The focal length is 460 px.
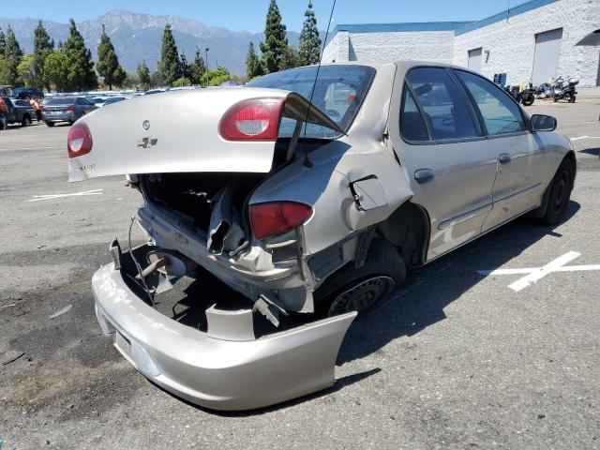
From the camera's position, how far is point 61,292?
375cm

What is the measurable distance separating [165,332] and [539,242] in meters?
3.81

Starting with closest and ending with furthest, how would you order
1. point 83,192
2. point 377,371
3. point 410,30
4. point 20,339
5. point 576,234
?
point 377,371
point 20,339
point 576,234
point 83,192
point 410,30

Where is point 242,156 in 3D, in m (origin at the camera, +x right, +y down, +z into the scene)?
(-0.24, -0.29, 1.94)

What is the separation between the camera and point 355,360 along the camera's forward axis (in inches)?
106

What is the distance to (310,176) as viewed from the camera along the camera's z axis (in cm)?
222

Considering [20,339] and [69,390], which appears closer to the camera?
[69,390]

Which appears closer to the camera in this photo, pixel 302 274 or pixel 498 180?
pixel 302 274

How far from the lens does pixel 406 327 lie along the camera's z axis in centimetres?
303

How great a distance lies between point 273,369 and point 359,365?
73 cm

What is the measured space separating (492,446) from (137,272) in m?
2.18

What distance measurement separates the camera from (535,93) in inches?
1107

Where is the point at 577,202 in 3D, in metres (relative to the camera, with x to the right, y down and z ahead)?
(3.53, -0.29, 5.89)

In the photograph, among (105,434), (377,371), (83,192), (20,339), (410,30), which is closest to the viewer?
(105,434)

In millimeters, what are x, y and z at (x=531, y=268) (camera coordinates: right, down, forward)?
(1962, 370, 3928)

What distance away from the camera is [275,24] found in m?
52.8

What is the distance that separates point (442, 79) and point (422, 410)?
90.4 inches

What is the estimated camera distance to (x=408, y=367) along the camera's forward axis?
8.59ft

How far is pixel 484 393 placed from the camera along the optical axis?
2.39 m

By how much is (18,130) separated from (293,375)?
82.7 ft

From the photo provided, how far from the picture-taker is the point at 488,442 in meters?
2.07

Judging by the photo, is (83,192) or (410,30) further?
(410,30)

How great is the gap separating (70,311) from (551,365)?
3.21 m
